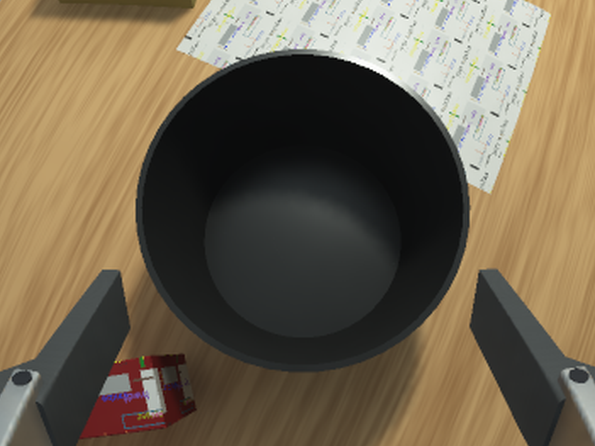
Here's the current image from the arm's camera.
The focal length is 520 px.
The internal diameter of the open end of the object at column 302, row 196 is 18 cm.
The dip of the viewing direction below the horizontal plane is 77 degrees.
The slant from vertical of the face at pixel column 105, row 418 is 90 degrees.
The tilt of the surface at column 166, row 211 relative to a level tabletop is 83 degrees.
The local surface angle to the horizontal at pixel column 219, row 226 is 0 degrees.
